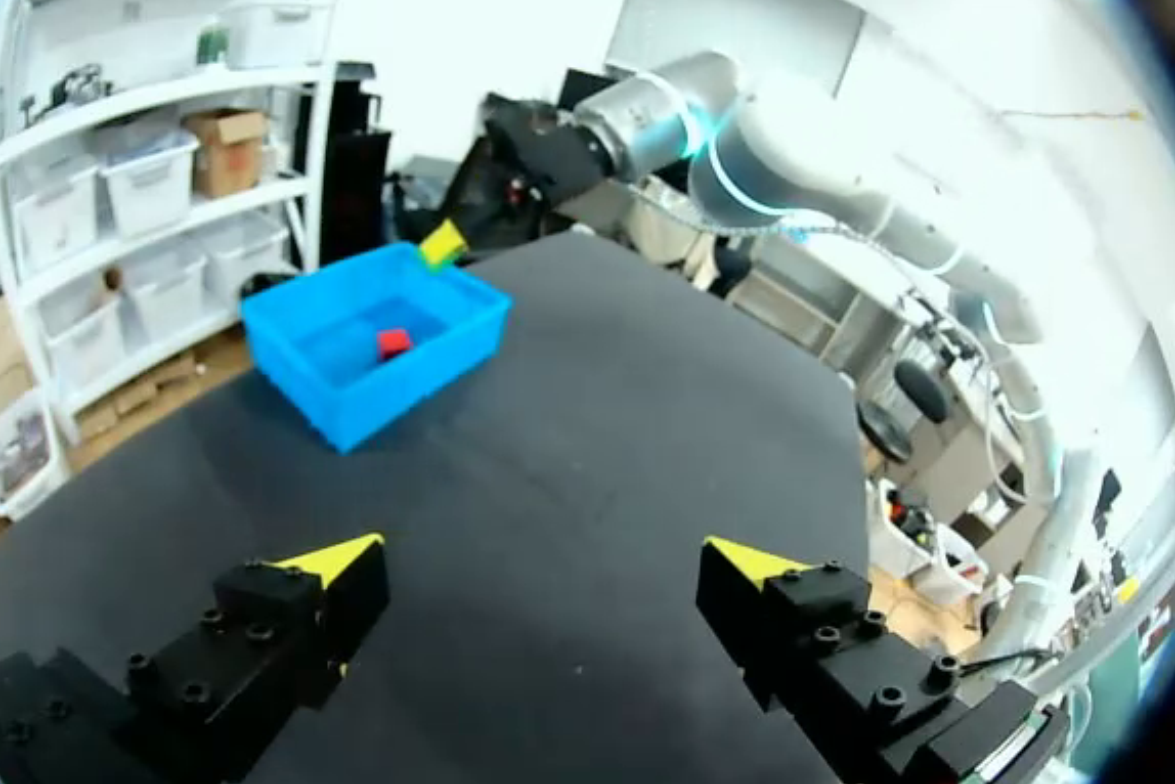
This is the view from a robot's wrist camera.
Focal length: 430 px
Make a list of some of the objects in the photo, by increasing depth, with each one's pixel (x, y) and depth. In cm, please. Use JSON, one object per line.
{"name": "red cube", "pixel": [394, 342], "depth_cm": 40.4}
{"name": "blue plastic bin", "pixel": [314, 336], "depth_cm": 41.7}
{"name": "brown cardboard box", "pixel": [228, 160], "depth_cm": 90.4}
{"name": "white plastic basket", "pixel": [238, 248], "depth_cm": 123.9}

